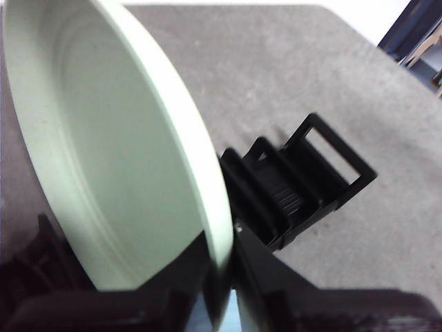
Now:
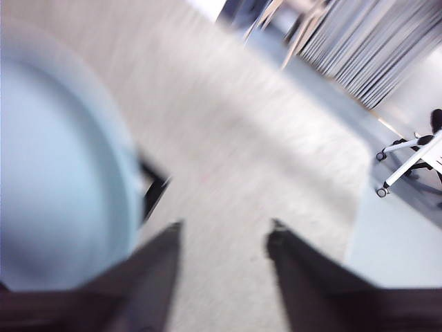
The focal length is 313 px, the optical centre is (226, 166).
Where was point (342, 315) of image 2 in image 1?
on the gripper
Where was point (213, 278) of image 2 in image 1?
[400, 270]
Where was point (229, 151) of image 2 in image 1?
[410, 166]
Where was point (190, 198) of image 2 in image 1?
[377, 198]
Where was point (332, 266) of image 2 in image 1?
on the gripper
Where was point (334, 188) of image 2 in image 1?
out of view
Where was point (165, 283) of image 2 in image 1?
on the gripper
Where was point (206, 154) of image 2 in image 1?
[389, 164]
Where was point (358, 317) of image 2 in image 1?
on the gripper
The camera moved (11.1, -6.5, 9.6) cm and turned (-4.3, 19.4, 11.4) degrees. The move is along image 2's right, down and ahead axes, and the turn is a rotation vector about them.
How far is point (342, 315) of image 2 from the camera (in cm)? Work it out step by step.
Same point in image 1: it moves with the camera, so can't triangulate
Depth ≈ 7.0 cm
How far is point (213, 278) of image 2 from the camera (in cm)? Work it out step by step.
Same point in image 1: (400, 270)
Lens distortion: small
Without the rotation = (400, 270) rotated by (4.3, -19.4, -11.4) degrees = (290, 212)
Parallax in x = 290 - 213 = 77 px
Pixels from centre = 290 - 226 = 64 px
Depth = (focal length · move right - pixels from centre · move ahead) / parallax = (313 · 11.1 - 64 · 9.6) / 77 = (3474.3 - 614.4) / 77 = 2859.9 / 77 = 37.1 cm
